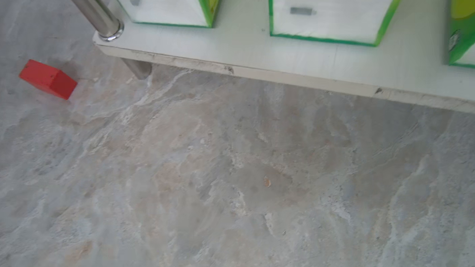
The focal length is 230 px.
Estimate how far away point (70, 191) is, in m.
0.288
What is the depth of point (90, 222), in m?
0.272
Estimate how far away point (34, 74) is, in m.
0.314
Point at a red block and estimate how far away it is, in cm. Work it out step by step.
Position in the image: (43, 76)
Edges: (43, 90), (53, 67)
Apparent size = √((53 - 43)² + (90 - 67)²) = 25 px
Real size ≈ 3.3 cm
Distance = focal length · real size / apparent size = 230 · 3.3 / 25 = 30.4 cm
